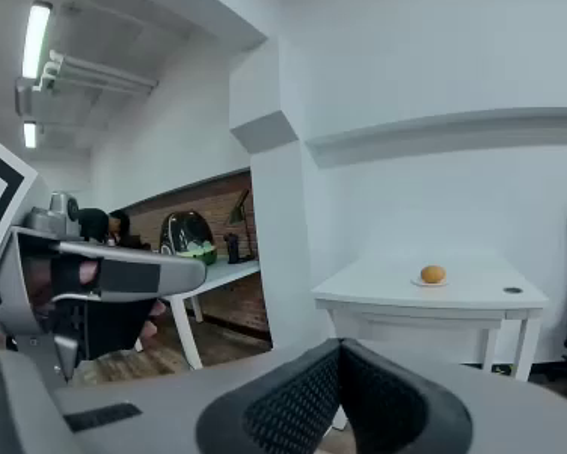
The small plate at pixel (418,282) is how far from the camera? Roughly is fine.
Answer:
Looks like 72 cm.
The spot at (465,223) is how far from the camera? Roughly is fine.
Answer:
Looks like 91 cm.
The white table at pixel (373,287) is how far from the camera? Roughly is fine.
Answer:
Looks like 79 cm.
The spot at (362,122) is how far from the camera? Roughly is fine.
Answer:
Looks like 106 cm.
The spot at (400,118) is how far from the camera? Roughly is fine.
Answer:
Looks like 94 cm.
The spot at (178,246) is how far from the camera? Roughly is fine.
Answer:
Looks like 151 cm.
